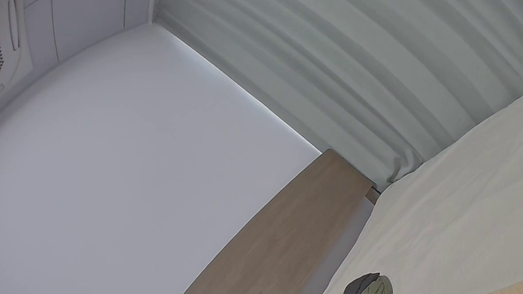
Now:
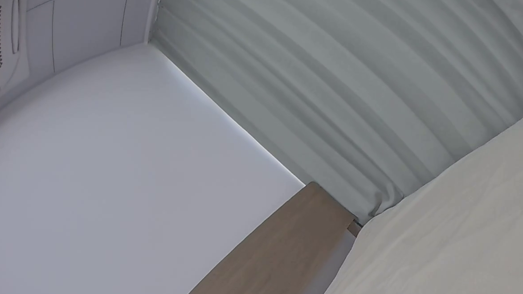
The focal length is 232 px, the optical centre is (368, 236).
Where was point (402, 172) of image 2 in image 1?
[422, 136]
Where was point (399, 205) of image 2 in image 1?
[419, 170]
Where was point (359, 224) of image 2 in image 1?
[377, 191]
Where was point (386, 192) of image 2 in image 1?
[405, 157]
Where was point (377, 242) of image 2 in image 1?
[397, 206]
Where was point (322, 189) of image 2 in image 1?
[340, 156]
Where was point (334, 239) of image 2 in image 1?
[353, 206]
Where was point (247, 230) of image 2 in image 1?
[266, 199]
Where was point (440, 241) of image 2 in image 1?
[465, 200]
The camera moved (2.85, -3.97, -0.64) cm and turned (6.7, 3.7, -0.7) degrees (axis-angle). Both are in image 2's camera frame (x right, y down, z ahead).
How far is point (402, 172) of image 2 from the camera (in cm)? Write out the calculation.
Same point in image 1: (422, 136)
Lens distortion: too large to triangulate
Depth ~ 130.4 cm
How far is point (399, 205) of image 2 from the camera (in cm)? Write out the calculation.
Same point in image 1: (419, 170)
Lens distortion: small
With the camera's turn undone = (419, 170) rotated by (-6.7, -3.7, 0.7) degrees = (403, 200)
Shift in y = 200 - 205 = -5 px, too small to triangulate
Depth ~ 129.6 cm
